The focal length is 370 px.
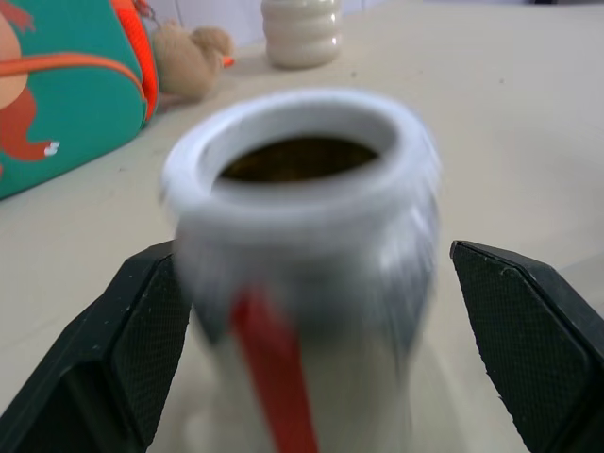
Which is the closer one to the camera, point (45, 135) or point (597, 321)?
point (597, 321)

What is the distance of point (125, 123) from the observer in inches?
12.90

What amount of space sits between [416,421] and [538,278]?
72mm

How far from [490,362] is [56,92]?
0.333 m

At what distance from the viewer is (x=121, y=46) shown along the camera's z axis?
31.4 centimetres

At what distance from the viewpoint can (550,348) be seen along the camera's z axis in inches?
2.48

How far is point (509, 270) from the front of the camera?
75 millimetres

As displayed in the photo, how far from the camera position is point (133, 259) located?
78 millimetres

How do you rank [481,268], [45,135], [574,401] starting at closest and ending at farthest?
[574,401] < [481,268] < [45,135]

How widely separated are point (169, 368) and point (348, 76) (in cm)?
40.3

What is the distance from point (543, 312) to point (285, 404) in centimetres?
4.8

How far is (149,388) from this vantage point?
0.066 metres

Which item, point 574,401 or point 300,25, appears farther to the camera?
point 300,25

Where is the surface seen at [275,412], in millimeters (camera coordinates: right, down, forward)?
(-4, 31, 62)

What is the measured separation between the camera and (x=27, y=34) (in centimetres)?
27.0

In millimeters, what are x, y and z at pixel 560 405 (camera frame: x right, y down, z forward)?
(43, 30, 61)

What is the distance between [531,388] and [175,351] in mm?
71

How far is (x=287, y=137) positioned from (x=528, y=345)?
6.1 cm

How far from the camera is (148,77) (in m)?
0.345

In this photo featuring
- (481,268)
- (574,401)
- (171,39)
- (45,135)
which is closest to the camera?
(574,401)

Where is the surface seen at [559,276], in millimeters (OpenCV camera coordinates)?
(50, 10, 71)

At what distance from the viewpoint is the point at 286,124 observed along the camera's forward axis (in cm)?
7.4

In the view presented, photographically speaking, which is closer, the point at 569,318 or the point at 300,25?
the point at 569,318
